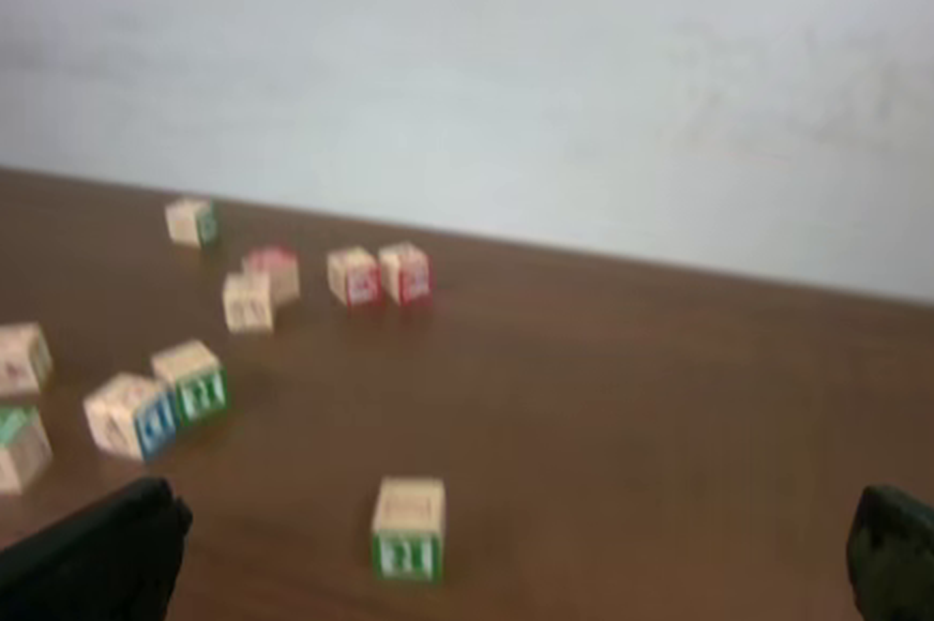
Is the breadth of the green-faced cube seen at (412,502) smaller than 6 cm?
Yep

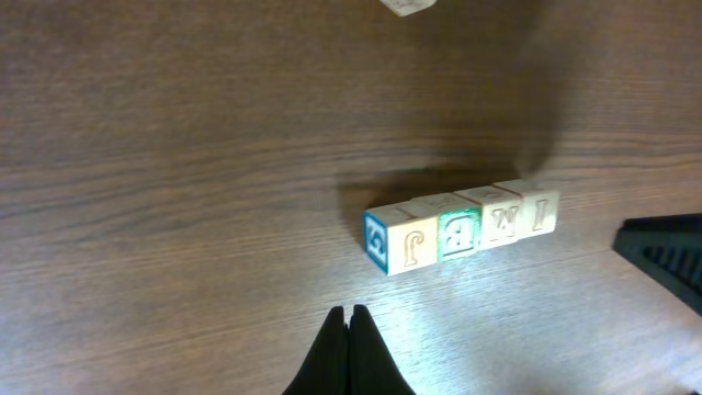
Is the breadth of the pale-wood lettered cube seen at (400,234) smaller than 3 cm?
Nope

